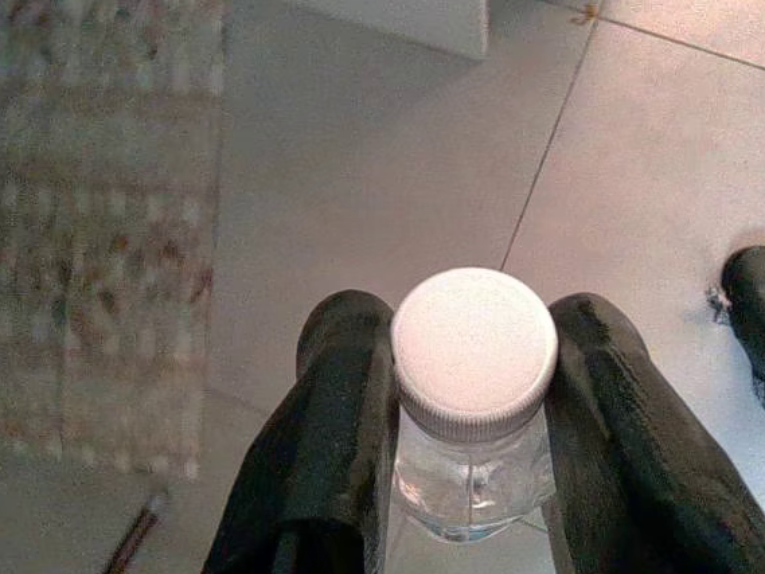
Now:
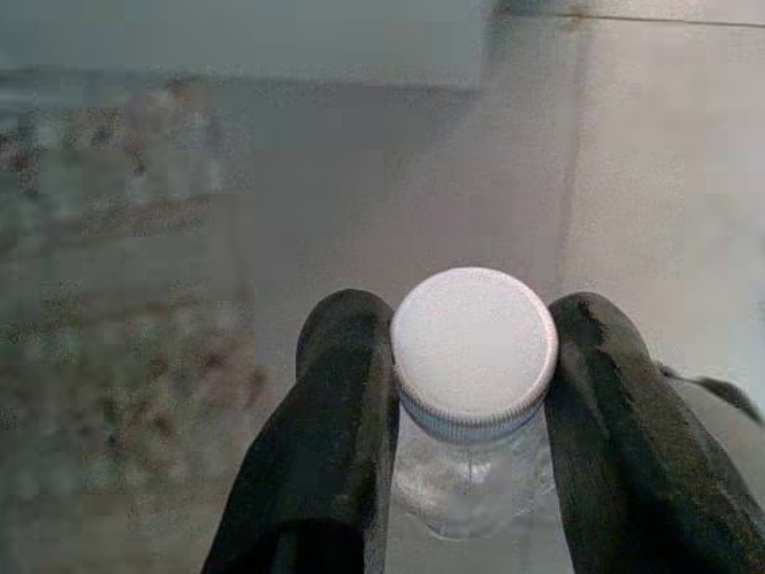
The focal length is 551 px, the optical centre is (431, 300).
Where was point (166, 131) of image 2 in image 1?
[183, 25]
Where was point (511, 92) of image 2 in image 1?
[508, 69]
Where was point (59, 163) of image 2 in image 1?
[79, 30]
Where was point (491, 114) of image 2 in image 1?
[483, 85]
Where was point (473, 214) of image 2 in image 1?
[443, 174]
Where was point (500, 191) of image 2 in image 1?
[474, 159]
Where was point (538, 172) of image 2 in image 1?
[513, 150]
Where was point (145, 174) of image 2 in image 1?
[155, 61]
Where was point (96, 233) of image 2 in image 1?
[95, 104]
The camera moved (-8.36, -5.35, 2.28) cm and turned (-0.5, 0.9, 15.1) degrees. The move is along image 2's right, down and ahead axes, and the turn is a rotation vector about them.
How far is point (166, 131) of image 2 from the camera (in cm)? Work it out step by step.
Same point in image 1: (183, 25)
Lens distortion: small
Without the rotation = (183, 25) rotated by (0.5, -0.9, -15.1) degrees = (107, 93)
Disparity in x = 107 - 166 = -59 px
Pixels from centre = 107 - 431 = -324 px
Depth = (focal length * move right - pixels from centre * move ahead) / disparity = (551 * (-8.36) - (-324) * 2.28) / (-59) = (-4606.36 - (-738.72)) / (-59) = -3867.64 / (-59) = 65.6 cm
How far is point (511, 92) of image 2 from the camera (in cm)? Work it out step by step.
Same point in image 1: (508, 69)
Lens distortion: small
Without the rotation = (508, 69) rotated by (0.5, -0.9, -15.1) degrees = (436, 53)
Disparity in x = 436 - 511 = -75 px
Pixels from centre = 436 - 431 = 5 px
Depth = (focal length * move right - pixels from centre * move ahead) / disparity = (551 * (-8.36) - 5 * 2.28) / (-75) = (-4606.36 - 11.4) / (-75) = -4617.76 / (-75) = 61.6 cm
